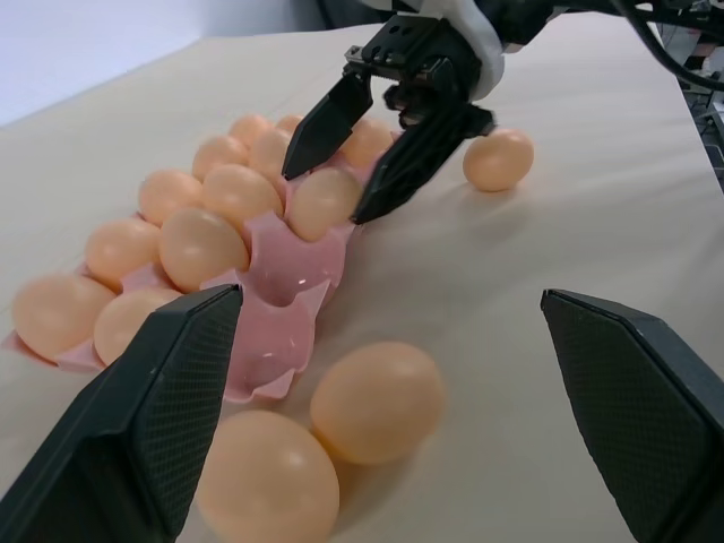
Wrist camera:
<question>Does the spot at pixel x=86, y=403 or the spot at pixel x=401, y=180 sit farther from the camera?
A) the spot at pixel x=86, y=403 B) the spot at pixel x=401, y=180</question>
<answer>B</answer>
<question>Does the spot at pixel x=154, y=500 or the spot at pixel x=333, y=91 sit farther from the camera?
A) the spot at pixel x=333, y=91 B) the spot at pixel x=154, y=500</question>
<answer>A</answer>
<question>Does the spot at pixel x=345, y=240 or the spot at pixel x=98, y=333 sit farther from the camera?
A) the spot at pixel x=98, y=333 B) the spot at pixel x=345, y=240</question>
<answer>B</answer>
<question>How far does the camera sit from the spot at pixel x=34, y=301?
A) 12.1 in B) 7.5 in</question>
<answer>B</answer>
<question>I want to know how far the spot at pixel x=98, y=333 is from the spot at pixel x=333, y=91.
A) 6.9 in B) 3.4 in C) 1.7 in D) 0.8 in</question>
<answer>A</answer>
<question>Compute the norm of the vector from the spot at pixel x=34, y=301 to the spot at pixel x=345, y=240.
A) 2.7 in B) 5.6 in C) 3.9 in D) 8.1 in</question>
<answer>B</answer>
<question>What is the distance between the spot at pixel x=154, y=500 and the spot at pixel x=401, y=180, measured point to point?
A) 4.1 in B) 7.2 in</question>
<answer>B</answer>
